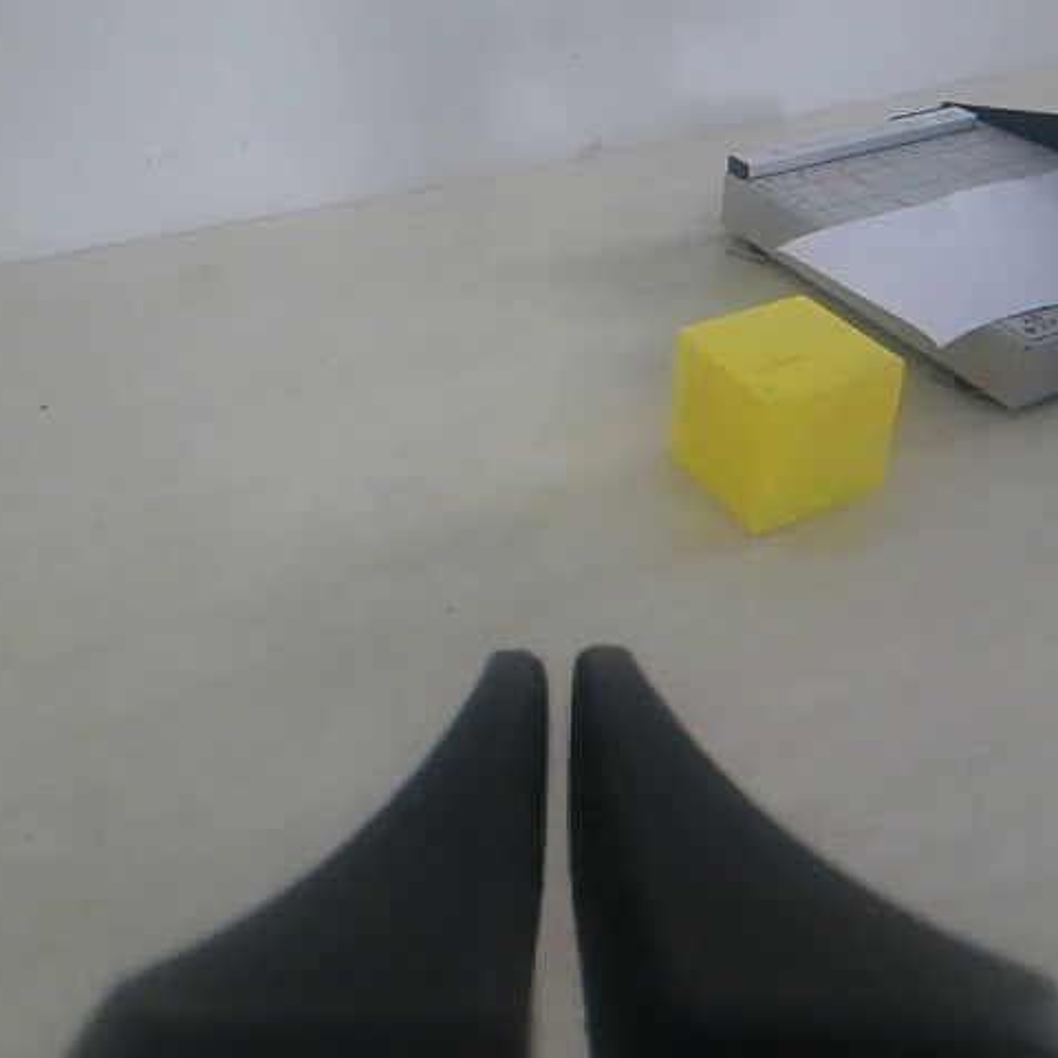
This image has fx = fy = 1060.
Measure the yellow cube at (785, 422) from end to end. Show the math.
Real size ≈ 9.2 cm
Endpoints: (778, 525), (794, 298)
Apparent size = sqrt((794 - 778)^2 + (525 - 298)^2) = 228 px
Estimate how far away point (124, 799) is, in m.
0.31
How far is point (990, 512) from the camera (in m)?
0.41
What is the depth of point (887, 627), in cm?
36.3
